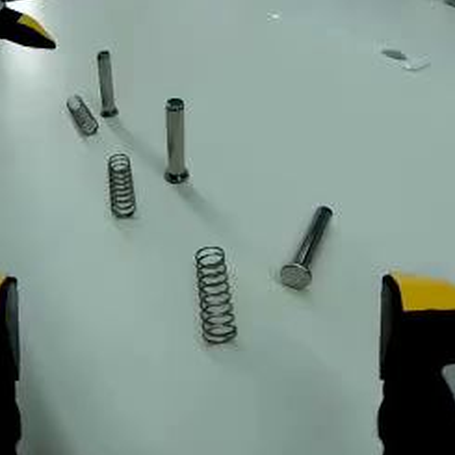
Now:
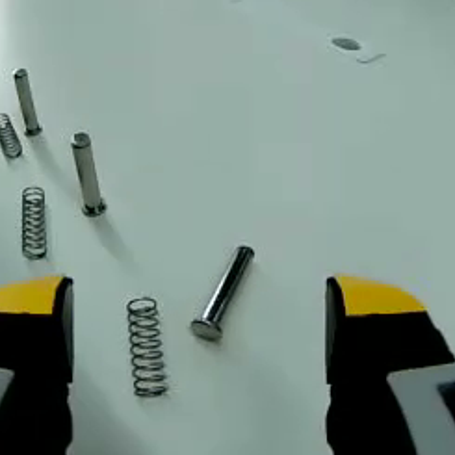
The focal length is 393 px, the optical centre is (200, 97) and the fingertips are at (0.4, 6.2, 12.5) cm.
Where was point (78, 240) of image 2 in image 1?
[164, 203]
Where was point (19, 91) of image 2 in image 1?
[100, 73]
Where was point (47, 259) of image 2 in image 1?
[135, 218]
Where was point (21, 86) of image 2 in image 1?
[102, 68]
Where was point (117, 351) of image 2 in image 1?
[192, 300]
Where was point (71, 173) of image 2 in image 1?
[151, 146]
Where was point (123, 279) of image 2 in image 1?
[210, 236]
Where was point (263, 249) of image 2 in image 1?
[338, 213]
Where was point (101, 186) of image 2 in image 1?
[181, 159]
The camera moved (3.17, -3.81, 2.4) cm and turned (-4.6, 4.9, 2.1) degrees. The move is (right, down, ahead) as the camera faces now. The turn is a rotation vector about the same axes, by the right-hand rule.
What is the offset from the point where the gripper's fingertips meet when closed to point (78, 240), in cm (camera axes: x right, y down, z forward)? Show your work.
Same point in image 1: (164, 203)
Lens distortion: too large to triangulate
Estimated depth ≈ 22.0 cm
Right of the camera ≈ -7.4 cm
Down from the camera ≈ 8.7 cm
From the fingertips = (right, down, depth) − fingertips = (-7.4, 8.7, 22.0) − (0.4, 6.2, 12.5) = (-7.8, 2.5, 9.5) cm
Would closing now pinch that exact spot? no
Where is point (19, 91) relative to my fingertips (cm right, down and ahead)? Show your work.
Same point in image 1: (100, 73)
Lens distortion: large, but it mostly cancels out here
Corrected for the turn = (100, 73) rotated by (4.6, -4.9, -2.1) degrees = (61, 44)
Disparity in y = 44 − 91 = -47 px
Pixels from centre = 44 − 97 = -53 px
Depth = (focal length × move down − pixels from centre × move ahead) ÷ disparity = (393 × (-3.81) − (-53) × 2.4) ÷ (-47) = (-1497.33 − (-127.2)) ÷ (-47) = -1370.13 ÷ (-47) = 29.2 cm
Right of the camera ≈ -14.4 cm
Down from the camera ≈ -0.4 cm
From the fingertips = (right, down, depth) − fingertips = (-14.4, -0.4, 29.2) − (0.4, 6.2, 12.5) = (-14.8, -6.6, 16.7) cm
Would closing now pinch that exact spot? no
